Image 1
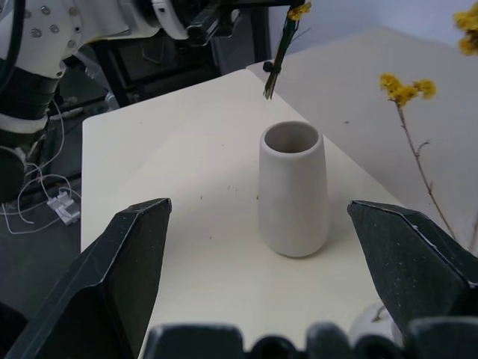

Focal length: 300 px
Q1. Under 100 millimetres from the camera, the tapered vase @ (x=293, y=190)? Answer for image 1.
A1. no

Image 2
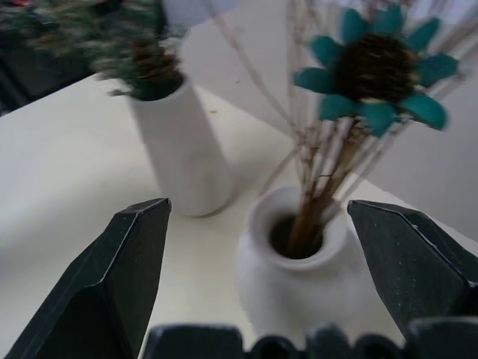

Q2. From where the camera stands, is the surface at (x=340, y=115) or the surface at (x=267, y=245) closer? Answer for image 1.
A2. The surface at (x=267, y=245) sits closer.

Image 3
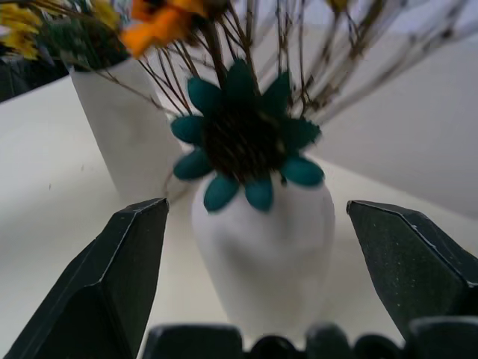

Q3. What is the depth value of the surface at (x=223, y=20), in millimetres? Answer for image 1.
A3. Depth: 213 millimetres.

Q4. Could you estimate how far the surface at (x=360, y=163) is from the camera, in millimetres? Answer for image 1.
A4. 436 millimetres, roughly.

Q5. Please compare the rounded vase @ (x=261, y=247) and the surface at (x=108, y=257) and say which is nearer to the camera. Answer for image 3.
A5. The surface at (x=108, y=257) is closer to the camera.

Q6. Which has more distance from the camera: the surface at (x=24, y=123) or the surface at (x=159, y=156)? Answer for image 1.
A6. It would be the surface at (x=159, y=156).

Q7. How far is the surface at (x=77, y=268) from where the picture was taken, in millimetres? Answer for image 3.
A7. Approximately 61 millimetres.

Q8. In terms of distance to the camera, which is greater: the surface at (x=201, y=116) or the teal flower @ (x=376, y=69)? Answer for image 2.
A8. I'd go with the surface at (x=201, y=116).

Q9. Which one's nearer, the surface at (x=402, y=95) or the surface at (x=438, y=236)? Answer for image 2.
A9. The surface at (x=438, y=236) is closer.

